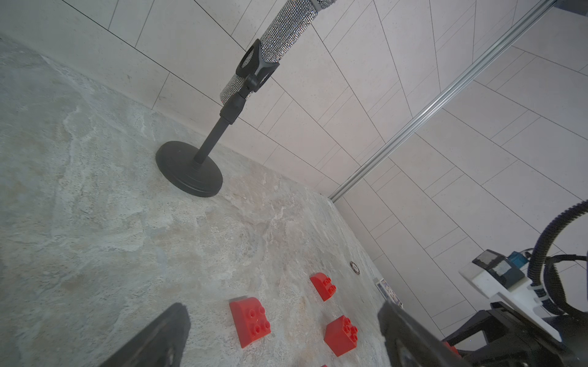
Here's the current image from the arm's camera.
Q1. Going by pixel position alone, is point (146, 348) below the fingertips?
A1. Yes

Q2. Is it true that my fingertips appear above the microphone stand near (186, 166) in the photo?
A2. No

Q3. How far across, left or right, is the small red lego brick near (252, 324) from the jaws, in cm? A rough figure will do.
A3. Left 4 centimetres

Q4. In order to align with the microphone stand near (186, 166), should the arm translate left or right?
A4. Left

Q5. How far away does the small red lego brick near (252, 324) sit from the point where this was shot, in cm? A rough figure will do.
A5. Roughly 22 centimetres

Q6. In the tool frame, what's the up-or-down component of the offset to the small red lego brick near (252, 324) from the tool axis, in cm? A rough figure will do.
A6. Down 13 centimetres

